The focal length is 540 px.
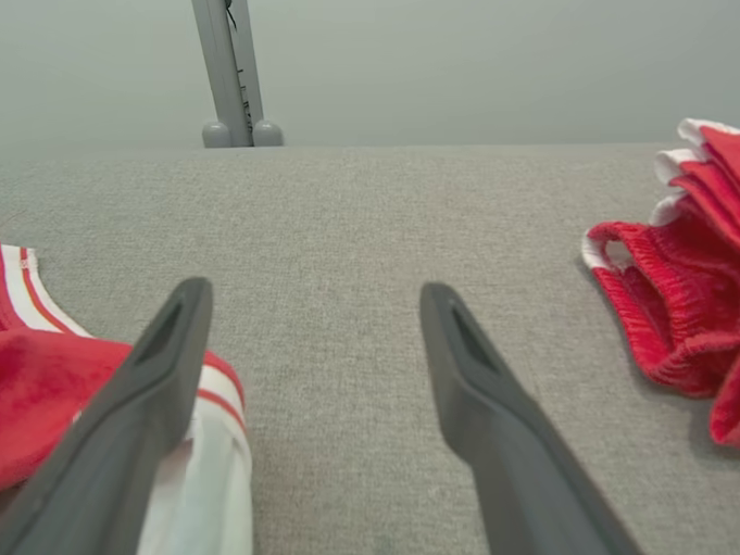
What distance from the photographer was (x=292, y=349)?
0.231 metres

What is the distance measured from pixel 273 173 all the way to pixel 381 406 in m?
0.207

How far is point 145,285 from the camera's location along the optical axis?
26.5cm

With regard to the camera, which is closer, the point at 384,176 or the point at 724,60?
the point at 384,176

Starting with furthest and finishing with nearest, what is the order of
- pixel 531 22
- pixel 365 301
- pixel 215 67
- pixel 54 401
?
pixel 215 67
pixel 531 22
pixel 365 301
pixel 54 401

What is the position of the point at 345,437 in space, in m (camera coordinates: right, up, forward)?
(-0.010, -0.060, 0.201)

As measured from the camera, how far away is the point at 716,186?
0.216 meters

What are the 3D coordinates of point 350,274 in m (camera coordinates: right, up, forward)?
(-0.011, 0.002, 0.268)

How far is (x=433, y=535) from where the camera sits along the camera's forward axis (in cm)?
17.6

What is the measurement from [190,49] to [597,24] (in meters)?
0.463

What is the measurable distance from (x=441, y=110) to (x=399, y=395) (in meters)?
0.520

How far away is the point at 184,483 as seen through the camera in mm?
110

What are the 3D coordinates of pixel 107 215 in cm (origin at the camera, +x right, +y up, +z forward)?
(-16.4, 3.9, 31.6)

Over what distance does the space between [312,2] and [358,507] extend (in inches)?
22.15

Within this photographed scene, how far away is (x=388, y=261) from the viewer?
27.6 cm

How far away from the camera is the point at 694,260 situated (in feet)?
0.762

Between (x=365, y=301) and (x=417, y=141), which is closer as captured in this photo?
(x=365, y=301)

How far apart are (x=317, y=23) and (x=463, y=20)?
0.535ft

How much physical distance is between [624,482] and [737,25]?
23.32 inches

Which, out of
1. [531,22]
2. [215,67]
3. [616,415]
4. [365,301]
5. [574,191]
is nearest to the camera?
[616,415]

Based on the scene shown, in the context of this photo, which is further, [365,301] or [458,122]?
[458,122]

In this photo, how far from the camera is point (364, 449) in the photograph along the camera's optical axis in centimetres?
19.7

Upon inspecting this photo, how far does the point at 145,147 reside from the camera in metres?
0.711
